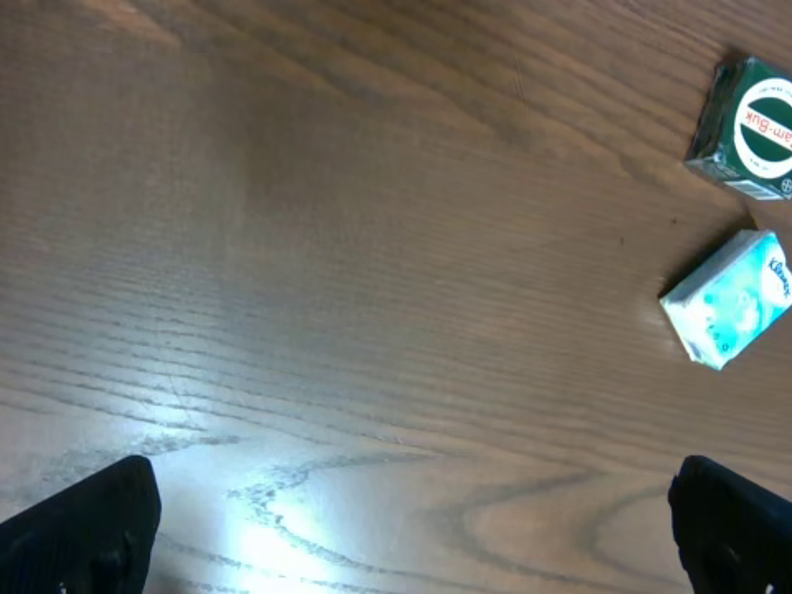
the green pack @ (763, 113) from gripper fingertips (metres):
0.327
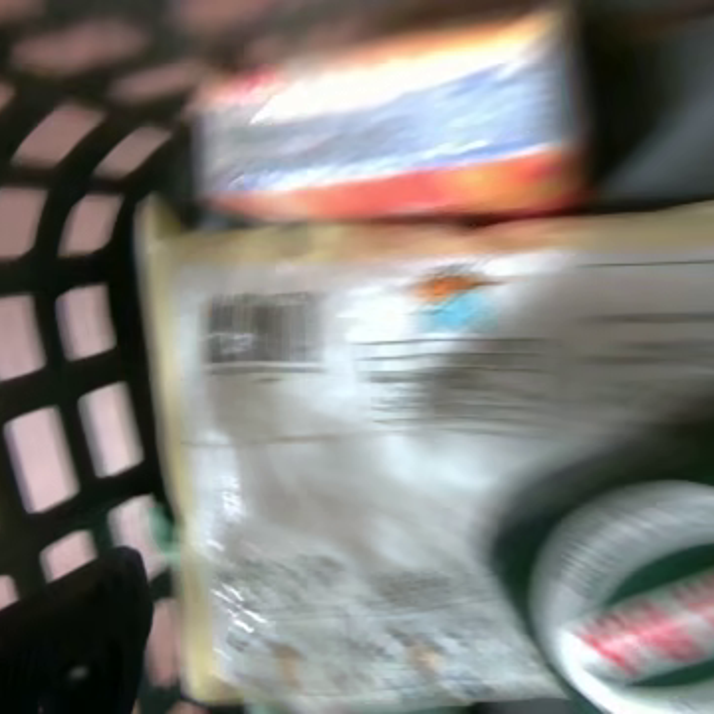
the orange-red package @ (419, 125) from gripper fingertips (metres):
0.074
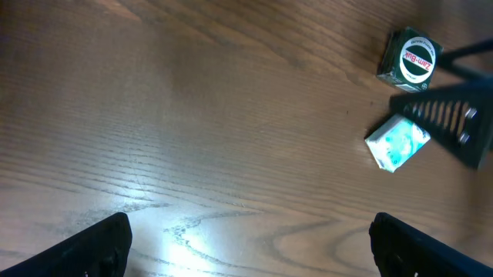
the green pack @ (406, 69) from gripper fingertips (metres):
0.312
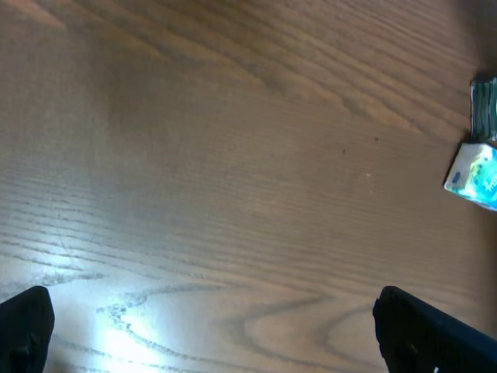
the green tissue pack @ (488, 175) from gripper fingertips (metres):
0.387
